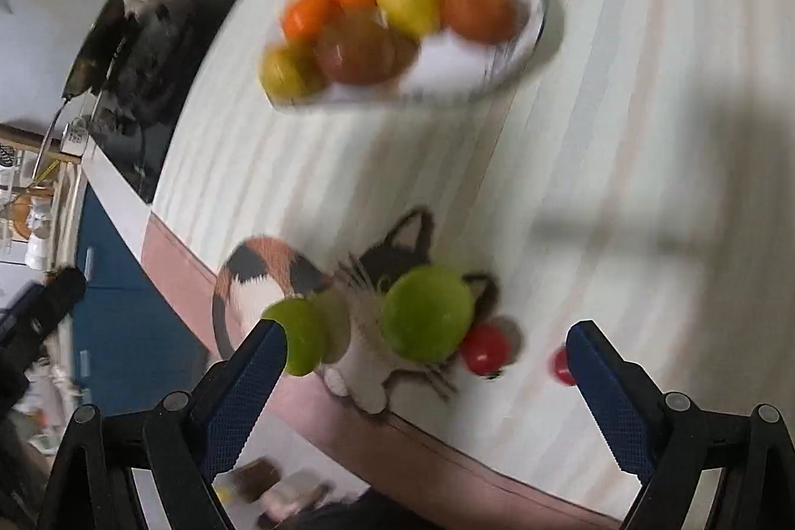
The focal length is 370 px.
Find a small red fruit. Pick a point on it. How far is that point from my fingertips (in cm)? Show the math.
Where the fingertips would meet: at (428, 324), depth ≈ 12.9 cm
Small red fruit: at (485, 348), depth ≈ 21.1 cm
Forward = object depth − fingertip depth = 21.1 − 12.9 = 8.2 cm
Right of the fingertips ≈ 3.5 cm
Down from the fingertips ≈ 3.9 cm
Straight-line distance = √(forward² + right² + down²) = √(8.2² + 3.5² + 3.9²) = 9.7 cm
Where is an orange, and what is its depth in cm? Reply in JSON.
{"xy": [309, 11], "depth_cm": 27.8}
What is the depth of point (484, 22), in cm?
21.0
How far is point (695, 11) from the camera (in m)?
0.194
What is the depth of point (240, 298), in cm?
33.2
